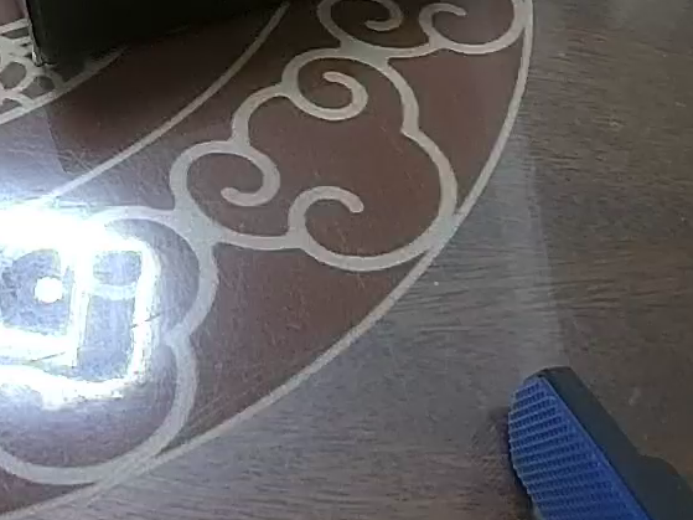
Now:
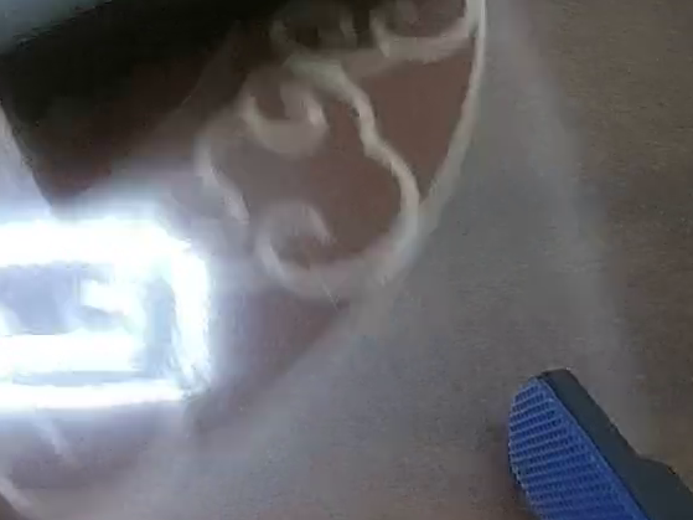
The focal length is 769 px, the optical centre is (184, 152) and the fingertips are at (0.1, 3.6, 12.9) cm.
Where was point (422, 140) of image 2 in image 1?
[463, 137]
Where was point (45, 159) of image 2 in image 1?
[67, 105]
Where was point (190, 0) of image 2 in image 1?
out of view
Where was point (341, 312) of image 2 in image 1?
[368, 292]
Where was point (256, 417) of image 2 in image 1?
[271, 393]
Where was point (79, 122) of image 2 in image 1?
[109, 72]
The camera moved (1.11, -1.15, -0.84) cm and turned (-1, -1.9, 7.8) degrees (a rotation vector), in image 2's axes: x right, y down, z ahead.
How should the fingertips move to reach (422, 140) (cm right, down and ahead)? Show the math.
Same point in image 1: (463, 137)
Lens distortion: small
Corrected for the turn = (463, 137) rotated by (1, 1.9, -7.8) degrees = (487, 83)
Parallax in x = 487 - 422 = 65 px
Pixels from centre = 487 - 184 = 303 px
Depth = (focal length * move right - pixels from centre * move ahead) / parallax = (769 * 1.11 - 303 * (-0.84)) / 65 = (853.59 - (-254.52)) / 65 = 1108.11 / 65 = 17.0 cm
Right of the camera ≈ 5.5 cm
Down from the camera ≈ -0.3 cm
From the fingertips = (right, down, depth) - fingertips = (5.5, -0.3, 17.0) - (0.1, 3.6, 12.9) = (5.4, -3.9, 4.1) cm
Would the fingertips close on that exact spot? no
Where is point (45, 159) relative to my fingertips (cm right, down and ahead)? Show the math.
Same point in image 1: (67, 105)
Lens distortion: small
Corrected for the turn = (67, 105) rotated by (1, 1.9, -7.8) degrees = (87, 106)
Parallax in y = 106 - 159 = -53 px
Pixels from centre = 106 - 152 = -46 px
Depth = (focal length * move down - pixels from centre * move ahead) / parallax = (769 * (-1.15) - (-46) * (-0.84)) / (-53) = (-884.35 - 38.64) / (-53) = -922.99 / (-53) = 17.4 cm
Right of the camera = (x - centre x) * depth / focal length = (45 - 184) * 17.4 / 769 = -3.1 cm
Down from the camera = (y - centre y) * depth / focal length = (159 - 152) * 17.4 / 769 = 0.2 cm
From the fingertips = (right, down, depth) - fingertips = (-3.1, 0.2, 17.4) - (0.1, 3.6, 12.9) = (-3.2, -3.4, 4.5) cm
Would the fingertips close on that exact spot? no
